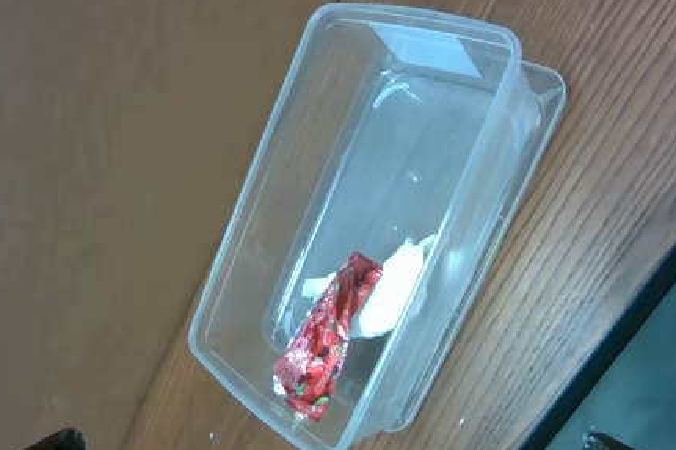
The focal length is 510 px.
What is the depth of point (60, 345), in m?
0.517
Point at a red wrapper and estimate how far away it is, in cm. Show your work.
Location: (308, 367)
Opposite edges: (291, 405), (361, 255)
Apparent size = √((361 - 291)² + (405 - 255)²) = 166 px
Actual size ≈ 13.2 cm
Depth = focal length × actual size / apparent size = 510 × 13.2 / 166 = 40.6 cm
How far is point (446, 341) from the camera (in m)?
0.417
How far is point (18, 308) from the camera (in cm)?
46.3
